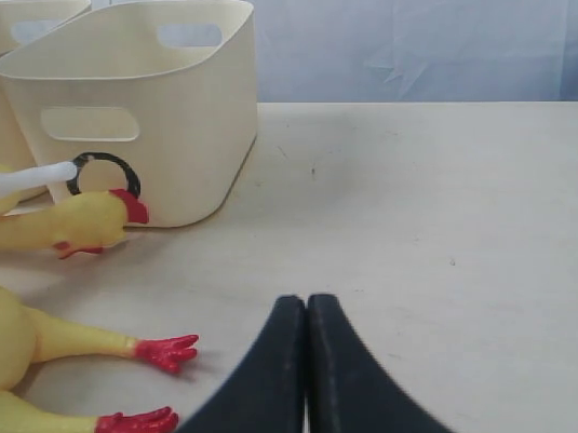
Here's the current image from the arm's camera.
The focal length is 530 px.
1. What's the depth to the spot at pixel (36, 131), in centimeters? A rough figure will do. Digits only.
42
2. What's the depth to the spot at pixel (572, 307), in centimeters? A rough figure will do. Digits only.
36
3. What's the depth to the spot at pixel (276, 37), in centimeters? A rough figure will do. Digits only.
78
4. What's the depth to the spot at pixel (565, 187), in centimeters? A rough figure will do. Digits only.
48
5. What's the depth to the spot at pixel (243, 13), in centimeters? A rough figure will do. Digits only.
55
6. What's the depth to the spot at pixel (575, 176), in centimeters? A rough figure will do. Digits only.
49
